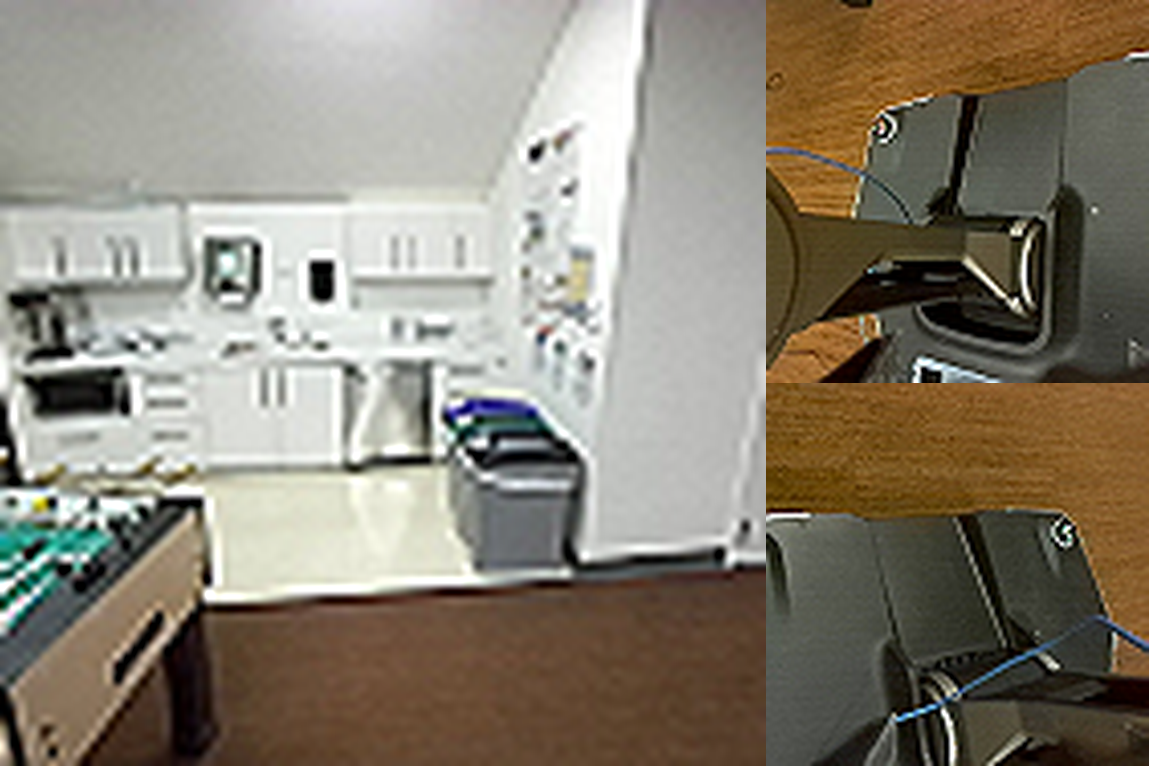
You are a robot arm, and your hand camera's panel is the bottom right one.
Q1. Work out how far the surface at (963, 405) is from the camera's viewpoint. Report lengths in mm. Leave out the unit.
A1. 975

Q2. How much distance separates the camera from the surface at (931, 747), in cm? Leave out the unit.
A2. 42.0

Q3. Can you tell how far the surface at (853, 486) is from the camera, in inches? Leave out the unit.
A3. 32.5

